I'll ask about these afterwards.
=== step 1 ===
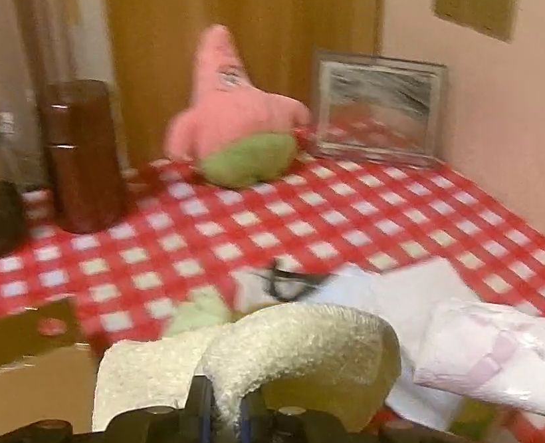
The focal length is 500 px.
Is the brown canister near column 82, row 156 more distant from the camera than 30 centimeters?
Yep
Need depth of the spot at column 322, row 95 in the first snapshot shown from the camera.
Approx. 80.8 centimeters
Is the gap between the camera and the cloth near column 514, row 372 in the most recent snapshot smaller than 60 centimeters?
Yep
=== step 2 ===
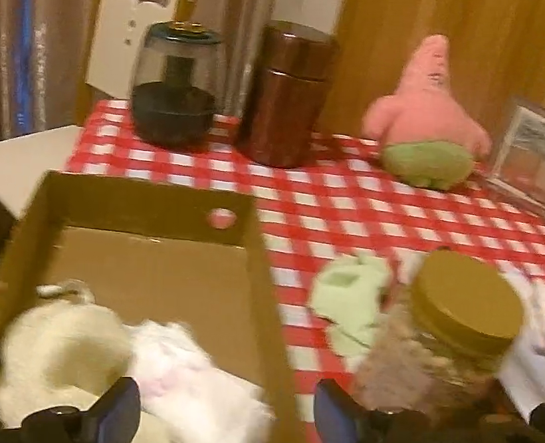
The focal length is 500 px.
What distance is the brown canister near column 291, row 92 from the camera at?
Approx. 66.9 centimeters
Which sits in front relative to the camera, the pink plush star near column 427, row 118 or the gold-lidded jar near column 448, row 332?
The gold-lidded jar
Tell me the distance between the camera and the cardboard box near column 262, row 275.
Approx. 43.7 centimeters
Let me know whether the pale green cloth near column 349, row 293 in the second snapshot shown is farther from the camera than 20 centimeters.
Yep
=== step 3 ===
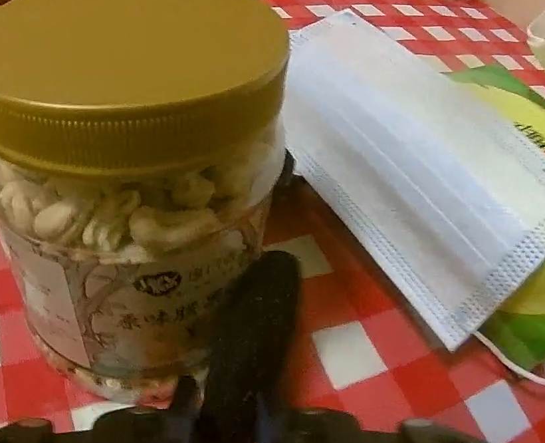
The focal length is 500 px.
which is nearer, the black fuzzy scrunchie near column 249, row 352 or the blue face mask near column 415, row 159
The black fuzzy scrunchie
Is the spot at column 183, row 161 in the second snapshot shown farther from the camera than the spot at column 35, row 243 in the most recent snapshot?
Yep
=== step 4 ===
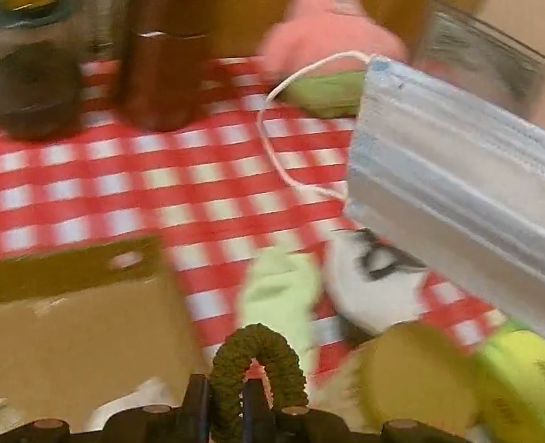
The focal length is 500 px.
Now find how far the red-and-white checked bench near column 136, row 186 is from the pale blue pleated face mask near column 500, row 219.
Approx. 42.1 centimeters
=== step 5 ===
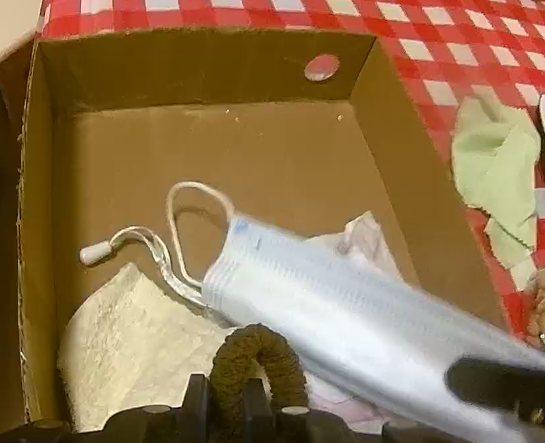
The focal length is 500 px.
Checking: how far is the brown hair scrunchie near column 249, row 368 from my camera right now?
Approx. 14.3 centimeters
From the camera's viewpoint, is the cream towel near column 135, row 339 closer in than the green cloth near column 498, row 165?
Yep
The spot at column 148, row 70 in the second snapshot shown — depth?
Approx. 65.2 centimeters
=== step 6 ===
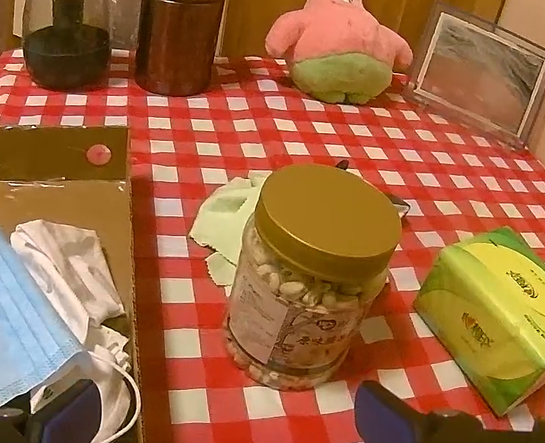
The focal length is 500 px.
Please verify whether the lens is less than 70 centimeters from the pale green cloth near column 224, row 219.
Yep
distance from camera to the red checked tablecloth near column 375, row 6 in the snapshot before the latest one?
Approx. 44.6 centimeters
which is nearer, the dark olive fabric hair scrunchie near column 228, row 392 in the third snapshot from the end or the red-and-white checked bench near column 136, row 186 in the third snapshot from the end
The dark olive fabric hair scrunchie
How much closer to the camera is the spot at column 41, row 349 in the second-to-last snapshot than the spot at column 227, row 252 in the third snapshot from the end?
32.1 centimeters
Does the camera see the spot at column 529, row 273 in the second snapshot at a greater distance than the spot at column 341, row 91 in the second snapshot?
Nope
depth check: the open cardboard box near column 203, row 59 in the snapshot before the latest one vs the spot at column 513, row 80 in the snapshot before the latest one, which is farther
The spot at column 513, row 80 in the snapshot before the latest one
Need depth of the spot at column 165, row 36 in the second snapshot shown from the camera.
Approx. 61.9 centimeters
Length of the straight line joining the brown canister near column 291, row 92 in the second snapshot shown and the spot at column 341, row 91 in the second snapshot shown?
Approx. 19.2 centimeters
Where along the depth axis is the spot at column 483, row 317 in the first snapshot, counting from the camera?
Approx. 26.0 centimeters
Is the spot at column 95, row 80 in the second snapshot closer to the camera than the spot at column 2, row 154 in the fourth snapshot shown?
Nope
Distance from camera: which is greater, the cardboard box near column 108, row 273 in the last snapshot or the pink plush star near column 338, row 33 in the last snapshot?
The pink plush star
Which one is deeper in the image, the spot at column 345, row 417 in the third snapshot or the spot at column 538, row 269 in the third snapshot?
The spot at column 538, row 269 in the third snapshot
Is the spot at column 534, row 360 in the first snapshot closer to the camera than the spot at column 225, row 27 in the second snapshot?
Yep
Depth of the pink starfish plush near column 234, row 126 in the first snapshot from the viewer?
Approx. 70.5 centimeters
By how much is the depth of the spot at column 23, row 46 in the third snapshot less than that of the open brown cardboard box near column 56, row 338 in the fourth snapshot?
28.1 centimeters
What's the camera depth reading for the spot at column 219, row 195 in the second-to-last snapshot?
Approx. 29.3 centimeters
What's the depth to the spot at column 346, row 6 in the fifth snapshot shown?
Approx. 43.6 centimeters
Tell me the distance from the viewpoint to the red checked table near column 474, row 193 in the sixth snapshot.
Approx. 62.6 centimeters
